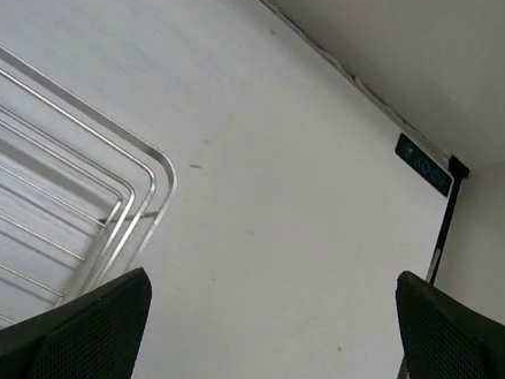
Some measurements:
- The gripper must shift which way to line up with the dish rack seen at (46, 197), left or right?
= left
- In the direction the fingers point, how far is the dish rack ahead of the jaws (centimeters)? Digits only.
= 16.1
